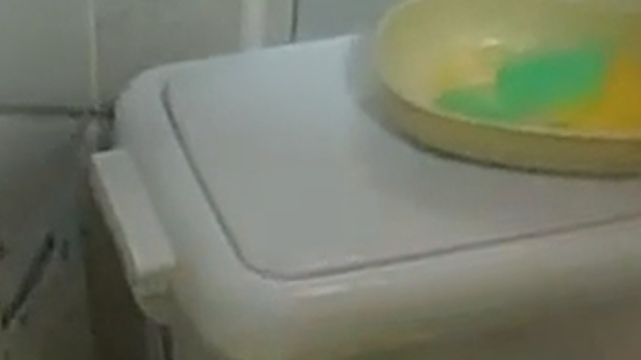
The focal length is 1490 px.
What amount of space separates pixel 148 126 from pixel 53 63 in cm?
9.4

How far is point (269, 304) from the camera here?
60.7 cm

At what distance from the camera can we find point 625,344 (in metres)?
0.652

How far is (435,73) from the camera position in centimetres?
71.9

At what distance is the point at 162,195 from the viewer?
2.139 feet

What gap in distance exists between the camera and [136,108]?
0.700 m

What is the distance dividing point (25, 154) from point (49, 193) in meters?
0.026

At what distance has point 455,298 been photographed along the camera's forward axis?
63.1cm

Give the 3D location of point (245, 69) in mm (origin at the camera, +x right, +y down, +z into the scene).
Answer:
(-37, -54, 729)

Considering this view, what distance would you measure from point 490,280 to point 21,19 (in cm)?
27.3

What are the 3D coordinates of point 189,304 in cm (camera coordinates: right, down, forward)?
(-5.5, 5.2, 61.7)

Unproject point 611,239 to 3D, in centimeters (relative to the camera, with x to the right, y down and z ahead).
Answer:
(12.3, 2.5, 65.0)

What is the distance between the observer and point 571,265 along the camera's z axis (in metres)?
0.644

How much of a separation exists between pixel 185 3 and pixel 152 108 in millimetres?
64

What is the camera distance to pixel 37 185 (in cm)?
79.6

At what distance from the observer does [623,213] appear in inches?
25.76

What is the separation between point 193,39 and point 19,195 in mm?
135

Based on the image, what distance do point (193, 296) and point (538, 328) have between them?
148 mm
